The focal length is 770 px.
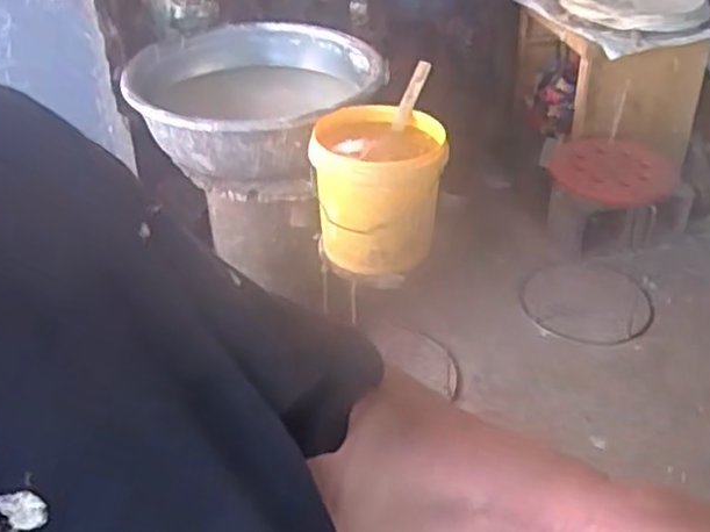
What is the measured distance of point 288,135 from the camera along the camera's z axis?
60.92 inches

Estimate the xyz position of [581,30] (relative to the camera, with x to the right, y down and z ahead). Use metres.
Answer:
(0.552, -0.574, 1.845)

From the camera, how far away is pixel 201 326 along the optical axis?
0.865 feet

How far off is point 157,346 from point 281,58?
1.793 metres

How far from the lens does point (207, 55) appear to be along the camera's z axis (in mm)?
1954

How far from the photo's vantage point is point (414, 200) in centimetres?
141.7

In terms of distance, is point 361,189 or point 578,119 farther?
point 578,119

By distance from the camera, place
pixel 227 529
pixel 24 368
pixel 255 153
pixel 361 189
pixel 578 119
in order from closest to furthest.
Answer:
1. pixel 24 368
2. pixel 227 529
3. pixel 361 189
4. pixel 255 153
5. pixel 578 119

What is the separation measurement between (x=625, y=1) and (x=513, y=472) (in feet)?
6.033

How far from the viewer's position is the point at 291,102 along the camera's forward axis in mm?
1982

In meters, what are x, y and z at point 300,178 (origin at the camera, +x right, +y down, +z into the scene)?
(-0.115, -0.185, 1.633)

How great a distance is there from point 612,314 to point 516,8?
87.0 centimetres

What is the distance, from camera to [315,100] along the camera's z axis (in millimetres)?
1954

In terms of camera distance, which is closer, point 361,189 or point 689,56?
point 361,189

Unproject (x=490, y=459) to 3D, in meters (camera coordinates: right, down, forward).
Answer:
(0.054, 0.077, 0.301)

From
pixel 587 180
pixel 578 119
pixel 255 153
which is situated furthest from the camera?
pixel 578 119

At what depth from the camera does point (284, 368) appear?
1.001 feet

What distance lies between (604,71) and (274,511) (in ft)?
5.901

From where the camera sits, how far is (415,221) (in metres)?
1.435

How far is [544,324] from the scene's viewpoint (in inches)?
82.43

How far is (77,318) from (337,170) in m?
1.201

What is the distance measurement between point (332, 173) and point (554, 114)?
0.993 metres

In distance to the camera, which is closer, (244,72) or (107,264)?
(107,264)
